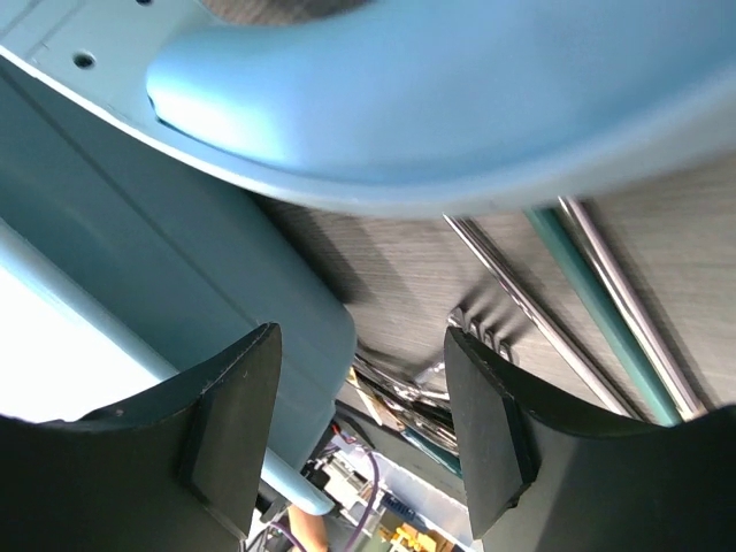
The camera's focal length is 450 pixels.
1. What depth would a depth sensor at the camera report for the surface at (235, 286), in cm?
18.4 centimetres
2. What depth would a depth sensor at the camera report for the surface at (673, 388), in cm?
12.3 centimetres
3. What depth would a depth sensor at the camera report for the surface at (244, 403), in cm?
10.3 centimetres
